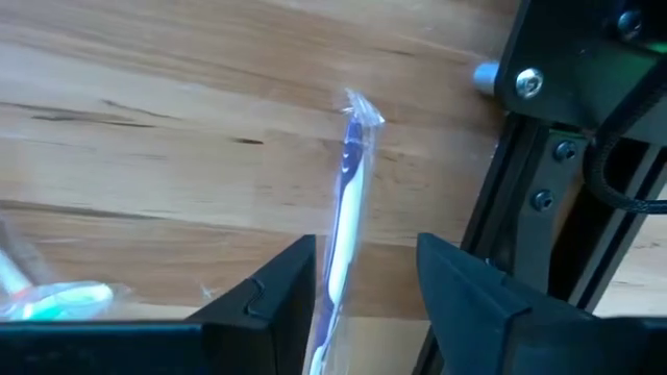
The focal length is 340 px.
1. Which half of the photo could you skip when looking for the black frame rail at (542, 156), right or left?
Left
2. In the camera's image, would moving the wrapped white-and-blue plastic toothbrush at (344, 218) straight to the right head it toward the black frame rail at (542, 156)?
Yes
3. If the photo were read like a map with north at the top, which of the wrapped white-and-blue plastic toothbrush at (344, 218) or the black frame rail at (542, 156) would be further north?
The black frame rail
